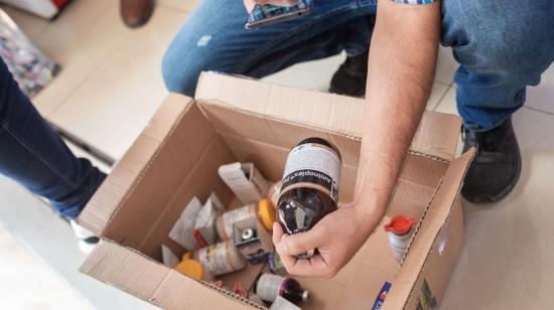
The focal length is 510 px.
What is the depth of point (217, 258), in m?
0.943
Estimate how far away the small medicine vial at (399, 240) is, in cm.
80.6
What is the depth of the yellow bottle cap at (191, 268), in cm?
90.2
